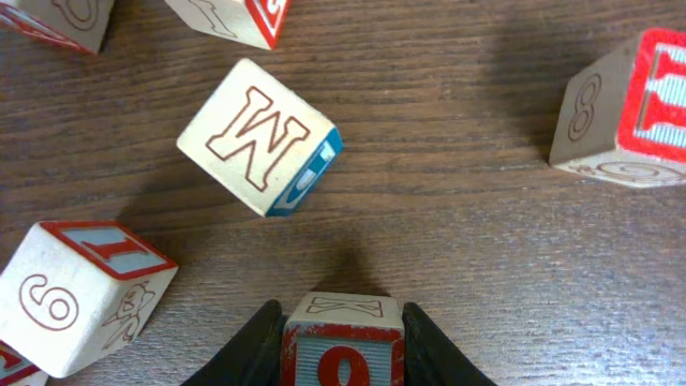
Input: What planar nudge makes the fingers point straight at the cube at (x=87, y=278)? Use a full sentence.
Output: Pointing the fingers straight at the cube at (x=87, y=278) calls for a shift of 66 mm to the left and 13 mm up.
